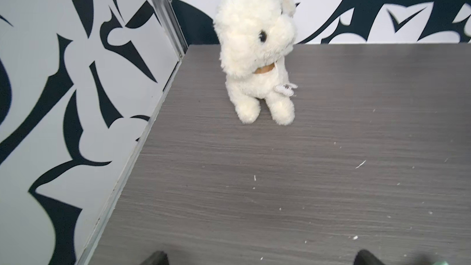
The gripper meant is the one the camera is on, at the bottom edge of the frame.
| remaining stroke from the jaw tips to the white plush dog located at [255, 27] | 9 inches. |
